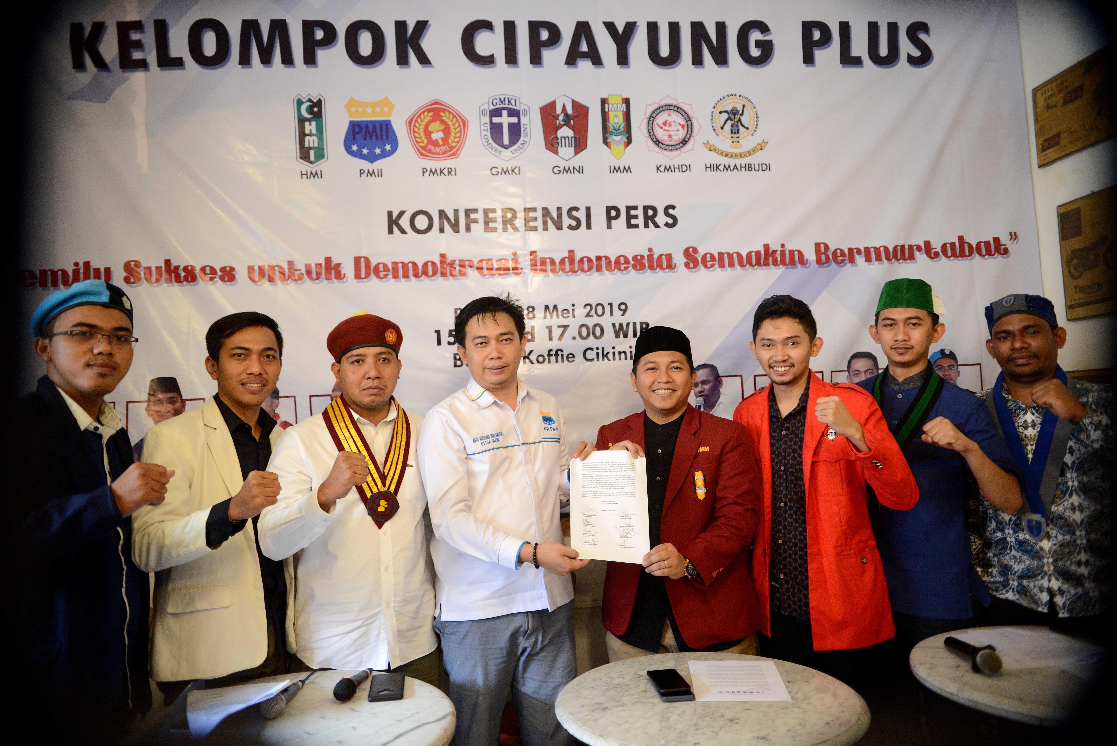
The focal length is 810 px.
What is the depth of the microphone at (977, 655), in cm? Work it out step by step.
Opposite edges: (944, 645), (1001, 657)
Actual size across the line of sight ≈ 13.2 cm
Size in the image = √((1001 − 944)² + (657 − 645)²) = 58 px
Depth = focal length × actual size / size in the image = 810 × 13.2 / 58 = 184.3 cm
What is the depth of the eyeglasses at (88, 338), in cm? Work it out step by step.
Opposite edges: (48, 336), (134, 346)
Actual size across the line of sight ≈ 18.8 cm
Size in the image = √((134 − 48)² + (346 − 336)²) = 87 px
Depth = focal length × actual size / size in the image = 810 × 18.8 / 87 = 175.0 cm
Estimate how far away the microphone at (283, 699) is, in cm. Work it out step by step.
Opposite edges: (261, 712), (302, 686)
Actual size across the line of sight ≈ 11.0 cm
Size in the image = √((302 − 261)² + (712 − 686)²) = 49 px
Depth = focal length × actual size / size in the image = 810 × 11.0 / 49 = 181.8 cm
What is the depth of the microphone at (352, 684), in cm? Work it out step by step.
Opposite edges: (369, 668), (340, 701)
Actual size across the line of sight ≈ 10.2 cm
Size in the image = √((369 − 340)² + (701 − 668)²) = 44 px
Depth = focal length × actual size / size in the image = 810 × 10.2 / 44 = 187.8 cm
